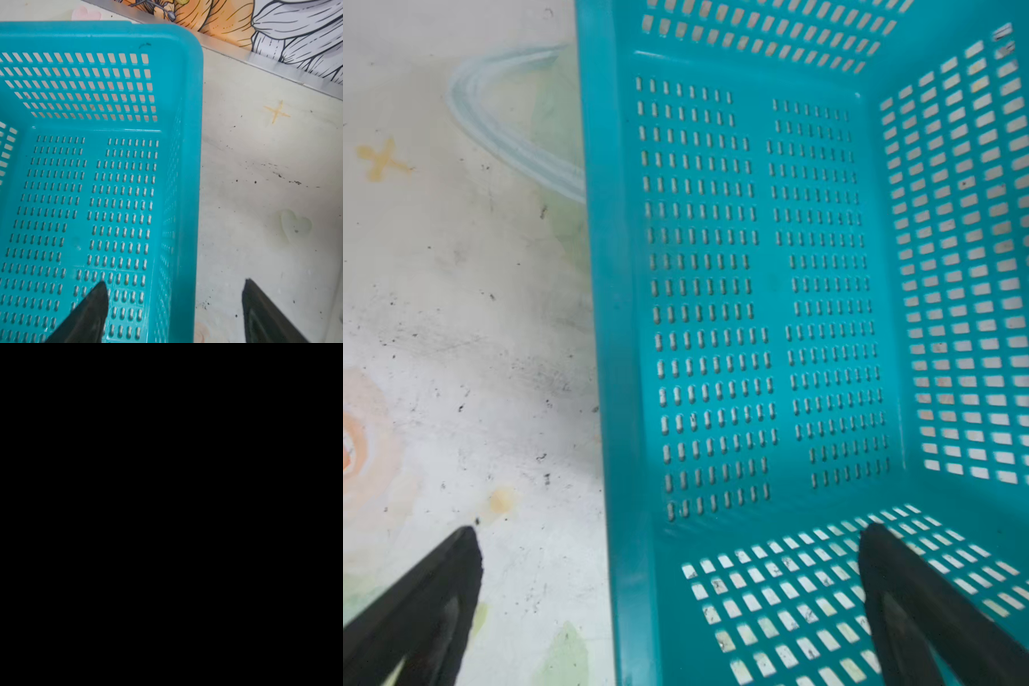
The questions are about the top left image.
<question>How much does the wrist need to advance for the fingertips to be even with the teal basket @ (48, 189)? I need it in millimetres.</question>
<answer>149 mm</answer>
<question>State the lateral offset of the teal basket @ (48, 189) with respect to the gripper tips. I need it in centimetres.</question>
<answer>left: 15.4 cm</answer>
